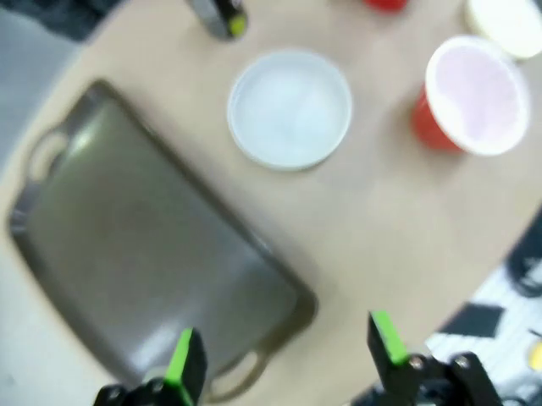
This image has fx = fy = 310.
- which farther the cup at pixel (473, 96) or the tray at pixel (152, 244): the tray
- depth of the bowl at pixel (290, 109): 11 in
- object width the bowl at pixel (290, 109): 5 in
